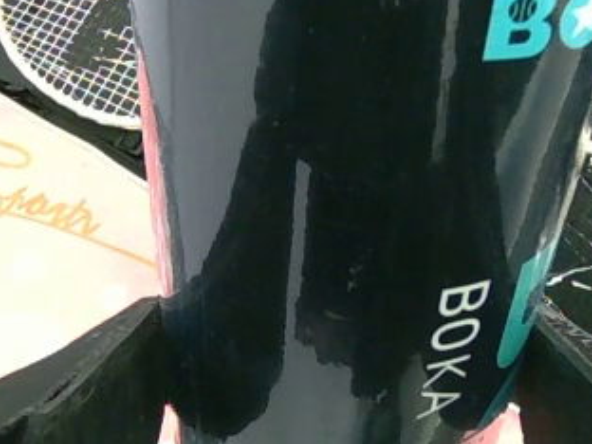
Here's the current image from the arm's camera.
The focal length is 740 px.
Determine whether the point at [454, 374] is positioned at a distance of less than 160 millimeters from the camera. yep
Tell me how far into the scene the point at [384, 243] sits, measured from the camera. Roughly 96 millimeters from the viewpoint.
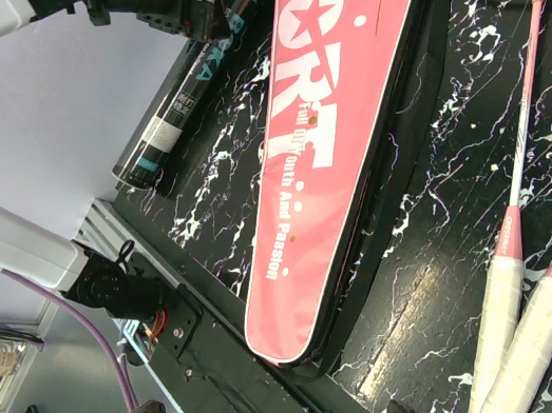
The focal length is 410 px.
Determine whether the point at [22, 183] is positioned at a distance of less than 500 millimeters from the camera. nope
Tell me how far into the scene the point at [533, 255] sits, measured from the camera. Roughly 331 millimeters from the viewpoint.
